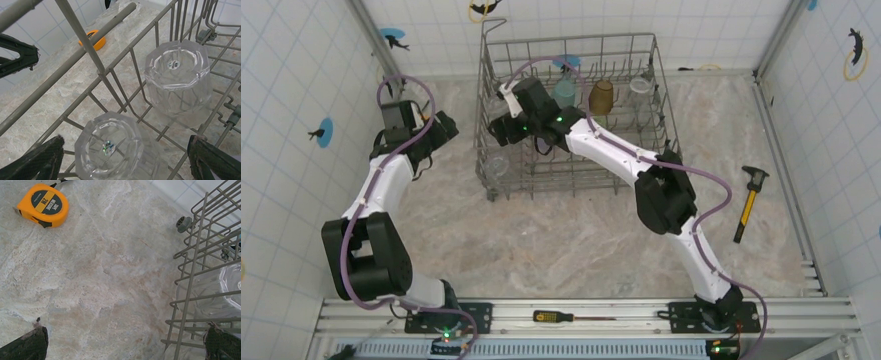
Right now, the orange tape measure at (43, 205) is 227 mm from the gripper tips.
